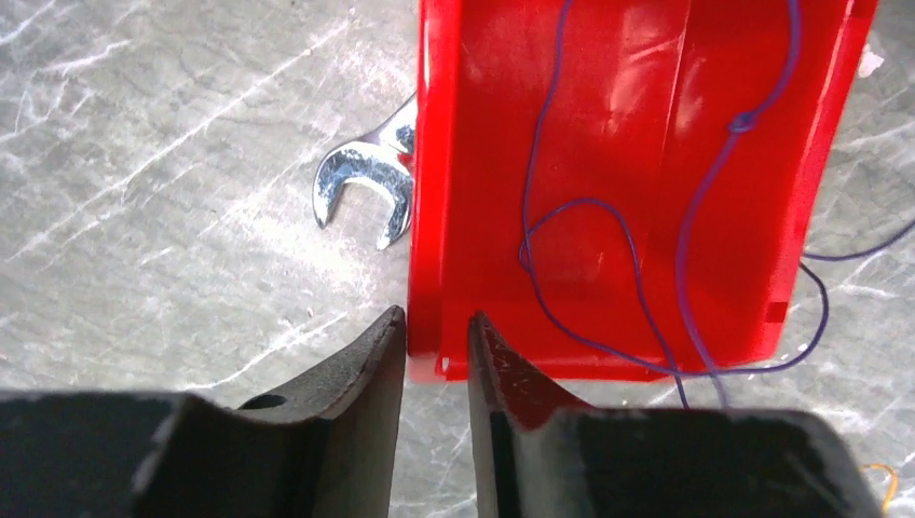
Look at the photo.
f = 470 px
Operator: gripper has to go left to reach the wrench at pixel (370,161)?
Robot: Yes.
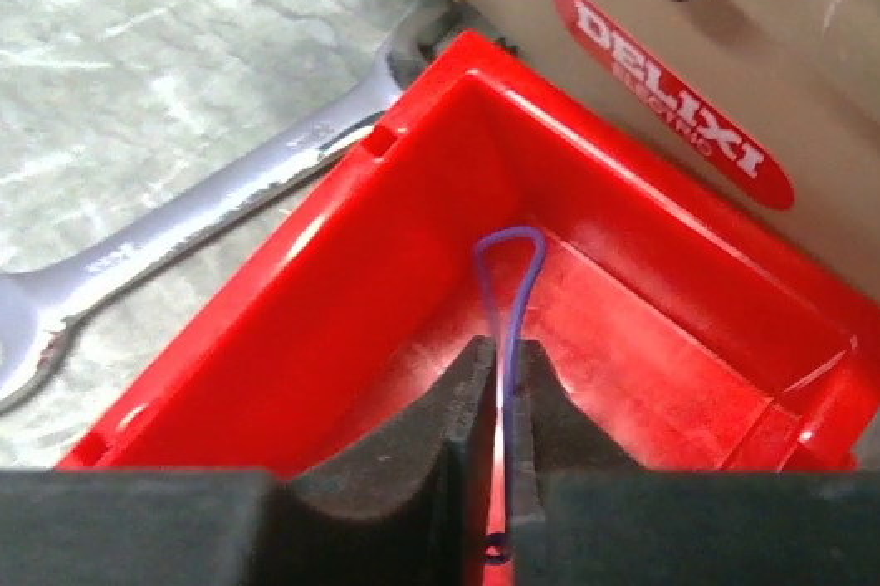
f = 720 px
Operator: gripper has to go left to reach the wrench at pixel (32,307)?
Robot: Yes.
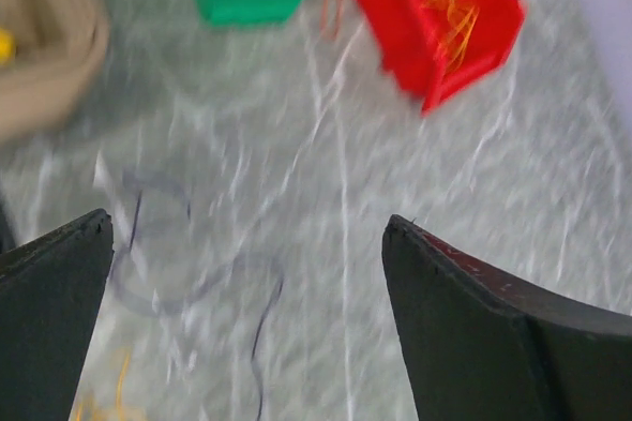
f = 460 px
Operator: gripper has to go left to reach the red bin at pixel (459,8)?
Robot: No.
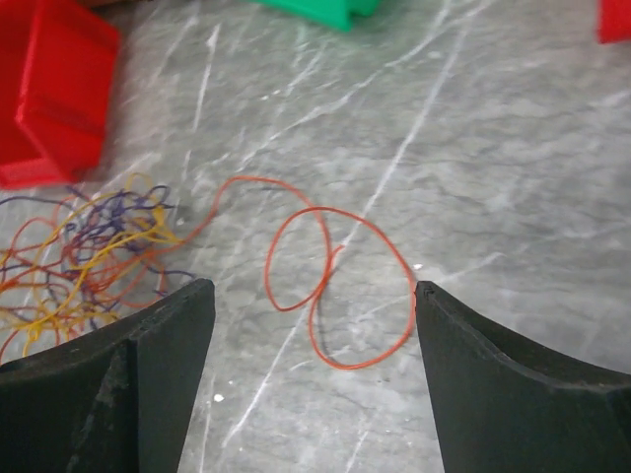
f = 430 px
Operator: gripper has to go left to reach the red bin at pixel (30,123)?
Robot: Yes.
